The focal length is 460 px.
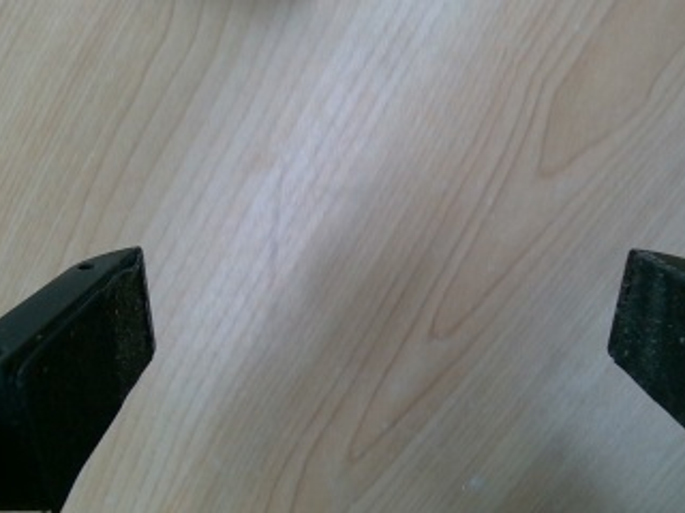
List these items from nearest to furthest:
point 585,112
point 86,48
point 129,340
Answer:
1. point 129,340
2. point 585,112
3. point 86,48

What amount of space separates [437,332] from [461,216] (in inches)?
1.44

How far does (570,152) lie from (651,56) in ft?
0.107

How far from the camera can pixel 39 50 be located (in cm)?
15.7

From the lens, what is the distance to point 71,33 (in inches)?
6.10

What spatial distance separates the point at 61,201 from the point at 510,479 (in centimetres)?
17.8

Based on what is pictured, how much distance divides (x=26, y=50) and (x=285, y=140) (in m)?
0.100

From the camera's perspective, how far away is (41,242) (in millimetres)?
164

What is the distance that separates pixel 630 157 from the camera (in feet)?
0.437

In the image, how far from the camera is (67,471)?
6.3 centimetres

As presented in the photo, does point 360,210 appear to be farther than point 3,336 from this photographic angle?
Yes

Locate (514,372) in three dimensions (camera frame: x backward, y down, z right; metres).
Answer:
(-0.144, 0.036, 0.053)

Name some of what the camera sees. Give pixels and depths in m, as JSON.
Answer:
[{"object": "worktop", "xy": [358, 214], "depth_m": 0.146}]

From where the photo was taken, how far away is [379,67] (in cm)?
14.1

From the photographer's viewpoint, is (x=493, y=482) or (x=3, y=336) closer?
(x=3, y=336)

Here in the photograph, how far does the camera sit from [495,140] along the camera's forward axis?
138mm

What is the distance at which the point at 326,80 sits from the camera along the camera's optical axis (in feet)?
0.471

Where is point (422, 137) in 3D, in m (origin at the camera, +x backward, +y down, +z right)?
(-0.141, -0.036, 0.024)
